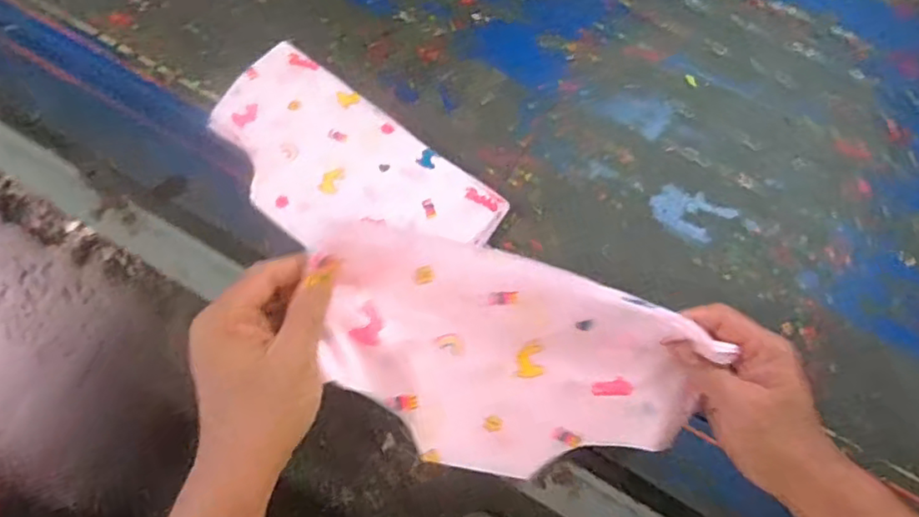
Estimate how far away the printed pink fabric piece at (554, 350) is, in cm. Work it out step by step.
Edges: (318, 257), (739, 351)
Actual span ≈ 30.6 cm
Span in pixels = √((739 - 318)² + (351 - 257)²) = 431 px
Focal length ≈ 600 px
Distance = focal length × actual span / span in pixels = 600 × 30.6 / 431 = 42.6 cm
